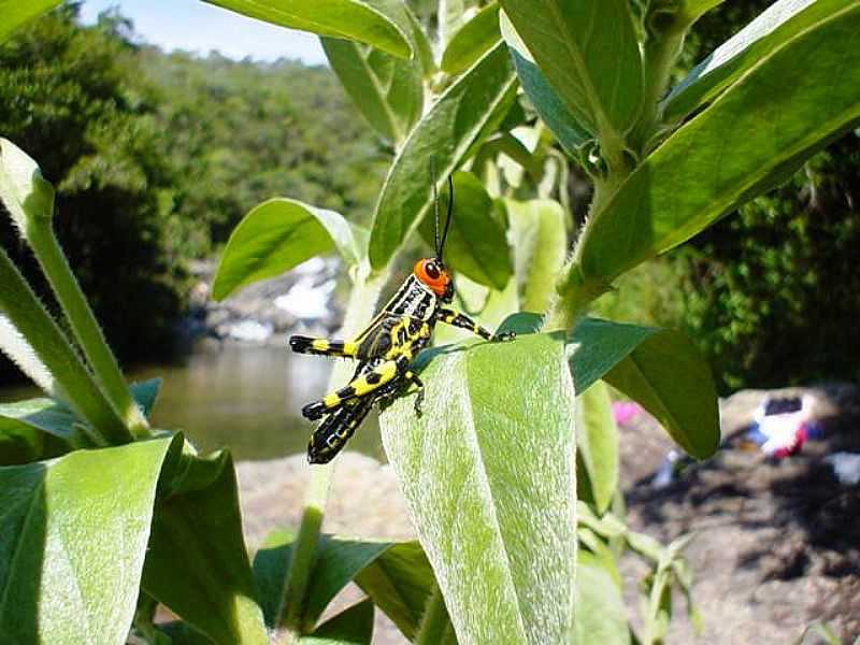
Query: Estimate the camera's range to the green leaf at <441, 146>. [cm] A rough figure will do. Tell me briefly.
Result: The z-distance from the camera to the green leaf at <441, 146> is 32 cm.
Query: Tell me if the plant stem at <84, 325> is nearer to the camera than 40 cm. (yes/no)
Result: Yes
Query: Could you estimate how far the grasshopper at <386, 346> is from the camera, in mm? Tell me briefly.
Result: The estimated depth of the grasshopper at <386, 346> from the camera is 289 mm.
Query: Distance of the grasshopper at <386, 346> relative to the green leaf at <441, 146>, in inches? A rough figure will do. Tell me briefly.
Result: As the crow flies, the green leaf at <441, 146> to the grasshopper at <386, 346> is 2 in.
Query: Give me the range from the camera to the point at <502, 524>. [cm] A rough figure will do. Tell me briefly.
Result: Seen from the camera, the point at <502, 524> lies at a depth of 24 cm.
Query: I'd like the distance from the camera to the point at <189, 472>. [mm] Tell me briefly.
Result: The point at <189, 472> sits 282 mm from the camera.
